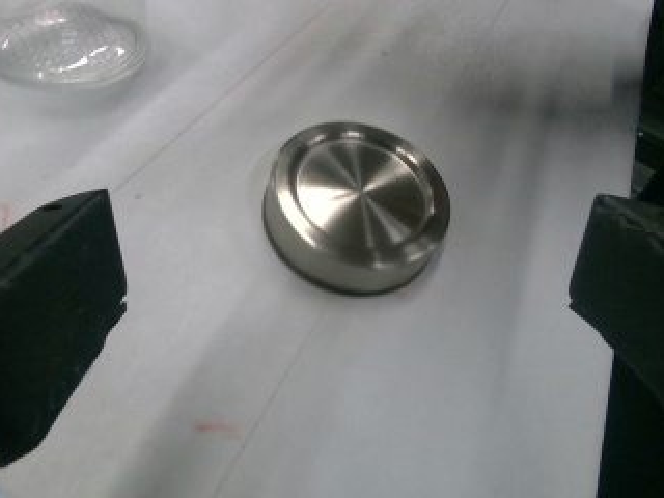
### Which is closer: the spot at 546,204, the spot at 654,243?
spot at 654,243

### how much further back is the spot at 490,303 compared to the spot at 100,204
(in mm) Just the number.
113

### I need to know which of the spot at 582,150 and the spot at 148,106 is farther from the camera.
spot at 582,150

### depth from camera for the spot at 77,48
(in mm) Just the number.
208

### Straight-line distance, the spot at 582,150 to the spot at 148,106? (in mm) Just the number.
229

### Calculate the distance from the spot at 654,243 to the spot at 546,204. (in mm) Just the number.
160

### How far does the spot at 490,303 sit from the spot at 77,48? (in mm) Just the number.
220

